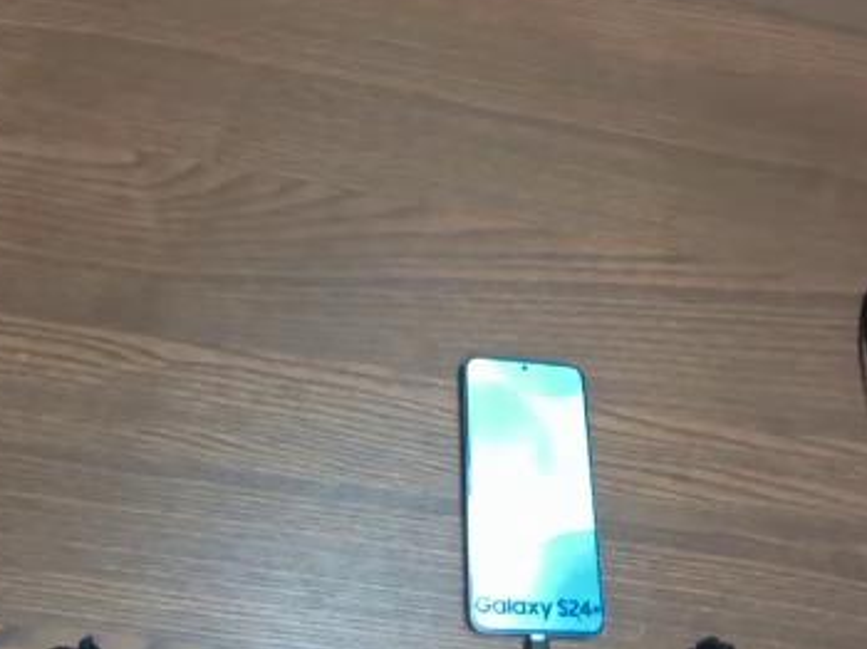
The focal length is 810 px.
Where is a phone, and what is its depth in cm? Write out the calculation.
Location: (533, 543)
Endpoints: (524, 360), (537, 632)
Size in pixels = sqrt((537 - 524)**2 + (632 - 360)**2) = 272 px
Physical size ~ 15.7 cm
Depth = focal length * physical size / size in pixels = 810 * 15.7 / 272 = 46.8 cm
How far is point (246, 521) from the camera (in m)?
0.425
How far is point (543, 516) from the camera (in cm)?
45.1
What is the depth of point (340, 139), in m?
0.523
